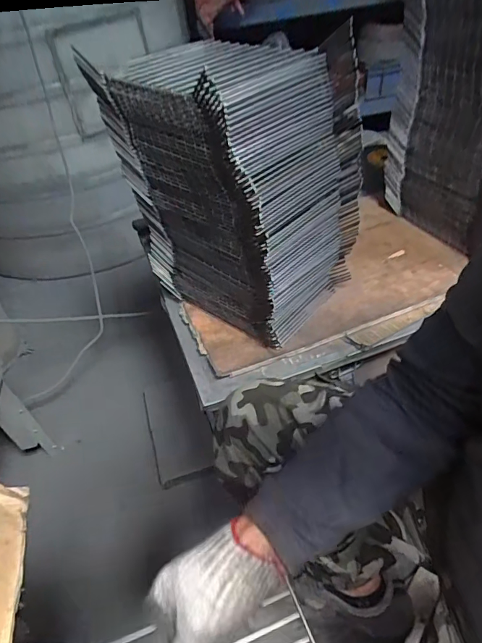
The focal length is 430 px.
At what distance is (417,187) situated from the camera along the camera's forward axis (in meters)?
0.921

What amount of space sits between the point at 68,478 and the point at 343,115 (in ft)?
3.304

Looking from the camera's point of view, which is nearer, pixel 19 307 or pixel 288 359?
pixel 288 359

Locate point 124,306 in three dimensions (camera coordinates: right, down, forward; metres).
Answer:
(-0.481, -0.061, 1.797)

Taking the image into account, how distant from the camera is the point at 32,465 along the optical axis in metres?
1.087

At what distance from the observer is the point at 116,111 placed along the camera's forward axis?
595 mm

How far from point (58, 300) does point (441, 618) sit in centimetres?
154.8

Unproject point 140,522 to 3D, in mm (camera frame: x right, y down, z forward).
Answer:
(-234, 469, 1013)

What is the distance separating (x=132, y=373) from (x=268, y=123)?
902 millimetres

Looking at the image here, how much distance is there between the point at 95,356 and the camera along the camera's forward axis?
4.196ft

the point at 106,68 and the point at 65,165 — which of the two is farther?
the point at 65,165

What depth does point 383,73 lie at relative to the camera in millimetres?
2384

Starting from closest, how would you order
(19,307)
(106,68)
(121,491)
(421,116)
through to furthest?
1. (106,68)
2. (421,116)
3. (121,491)
4. (19,307)

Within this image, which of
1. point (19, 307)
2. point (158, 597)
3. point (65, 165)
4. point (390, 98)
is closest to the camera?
point (158, 597)

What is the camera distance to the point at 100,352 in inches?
50.91

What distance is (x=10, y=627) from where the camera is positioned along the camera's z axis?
272 mm

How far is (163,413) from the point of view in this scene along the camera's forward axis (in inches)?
48.09

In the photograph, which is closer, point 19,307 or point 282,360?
point 282,360

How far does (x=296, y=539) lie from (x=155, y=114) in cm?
50.7

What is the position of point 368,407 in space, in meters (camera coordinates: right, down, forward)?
(0.124, 0.084, 0.423)

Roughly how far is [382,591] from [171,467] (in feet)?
1.777

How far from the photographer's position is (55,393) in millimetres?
1205

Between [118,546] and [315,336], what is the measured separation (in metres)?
0.672
